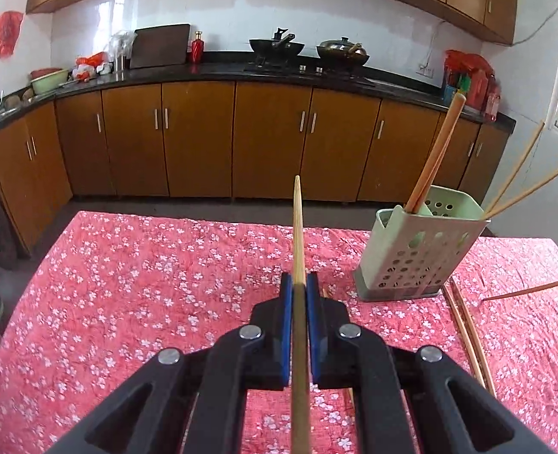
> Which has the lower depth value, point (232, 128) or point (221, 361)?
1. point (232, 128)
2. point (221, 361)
2. point (221, 361)
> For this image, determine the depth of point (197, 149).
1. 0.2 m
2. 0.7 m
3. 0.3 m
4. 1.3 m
4. 1.3 m
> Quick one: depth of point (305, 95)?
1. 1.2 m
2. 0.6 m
1. 1.2 m
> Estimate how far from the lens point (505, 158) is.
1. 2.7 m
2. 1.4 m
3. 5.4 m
2. 1.4 m
